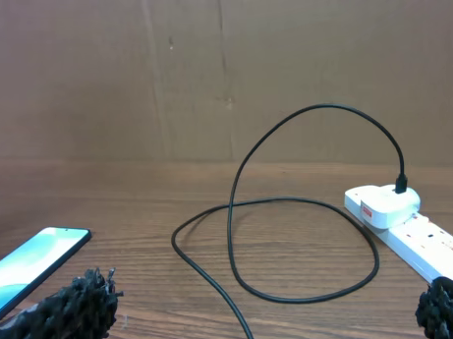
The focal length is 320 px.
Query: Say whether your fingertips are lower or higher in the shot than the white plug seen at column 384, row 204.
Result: lower
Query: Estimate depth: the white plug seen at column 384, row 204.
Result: 38.2 cm
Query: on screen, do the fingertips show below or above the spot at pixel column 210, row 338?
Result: above
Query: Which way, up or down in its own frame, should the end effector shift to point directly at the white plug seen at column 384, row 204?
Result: down
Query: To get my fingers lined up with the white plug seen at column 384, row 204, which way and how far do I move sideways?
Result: 12.9 cm right
